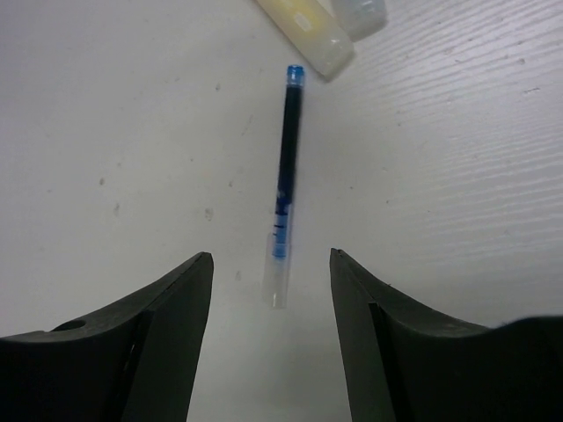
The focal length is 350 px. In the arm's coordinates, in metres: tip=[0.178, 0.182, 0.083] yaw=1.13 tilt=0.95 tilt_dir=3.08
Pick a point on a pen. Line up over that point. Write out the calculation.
Pen: at (278, 258)
Spot straight below the gripper: (322, 244)
Offset right in the image ≈ -0.029 m
Offset up in the image ≈ -0.009 m
Image right, in the arm's axes = (cos(yaw), sin(yaw)) = (cos(1.13), sin(1.13)) = (0.427, 0.904)
Image up, in the arm's axes = (-sin(yaw), cos(yaw)) = (-0.904, 0.427)
Move = offset right × image right + offset up × image up = -0.029 × (0.427, 0.904) + (-0.009) × (-0.904, 0.427) = (-0.004, -0.030) m
Goal = tip + move = (0.178, 0.182) + (-0.004, -0.030) = (0.174, 0.152) m
Distance to move = √((-0.004)² + (-0.030)²) = 0.030 m
Lined up before the move (within 0.02 m)? 0.030 ≥ 0.02, so no
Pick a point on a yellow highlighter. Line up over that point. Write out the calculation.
Yellow highlighter: at (313, 31)
Spot straight below the gripper: (322, 244)
Offset right in the image ≈ 0.004 m
Offset up in the image ≈ 0.114 m
Image right, in the arm's axes = (cos(yaw), sin(yaw)) = (cos(1.13), sin(1.13)) = (0.427, 0.904)
Image up, in the arm's axes = (-sin(yaw), cos(yaw)) = (-0.904, 0.427)
Move = offset right × image right + offset up × image up = 0.004 × (0.427, 0.904) + 0.114 × (-0.904, 0.427) = (-0.101, 0.052) m
Goal = tip + move = (0.178, 0.182) + (-0.101, 0.052) = (0.077, 0.234) m
Distance to move = √((-0.101)² + 0.052²) = 0.114 m
Lined up before the move (within 0.02 m)? 0.114 ≥ 0.02, so no
